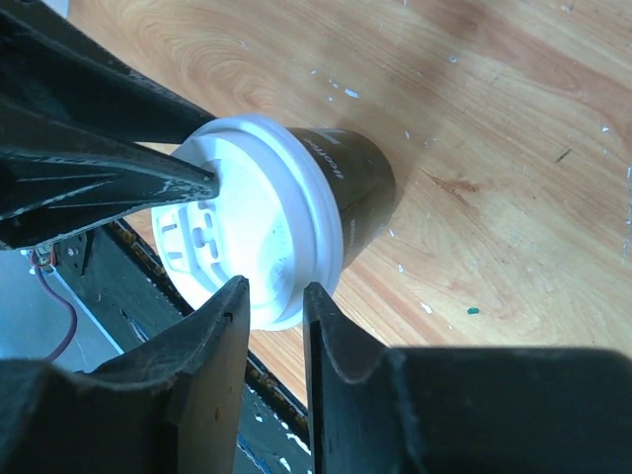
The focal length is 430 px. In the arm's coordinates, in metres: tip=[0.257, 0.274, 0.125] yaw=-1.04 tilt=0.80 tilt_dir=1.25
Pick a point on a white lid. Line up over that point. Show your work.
White lid: at (263, 232)
Spot straight below the gripper: (280, 282)
Error right in the picture ≈ -0.009 m
Error up in the picture ≈ 0.017 m
Picture right, in the arm's axes = (cos(yaw), sin(yaw)) = (cos(-1.04), sin(-1.04)) = (0.506, -0.862)
Picture up, in the arm's axes = (-sin(yaw), cos(yaw)) = (0.862, 0.506)
Move = error right × picture right + error up × picture up = -0.009 × (0.506, -0.862) + 0.017 × (0.862, 0.506) = (0.010, 0.016) m
New position = tip + move = (0.257, 0.274) + (0.010, 0.016) = (0.267, 0.290) m
Length of the move = √(0.010² + 0.016²) = 0.019 m
Already lined up (within 0.02 m)? 0.019 < 0.02, so yes
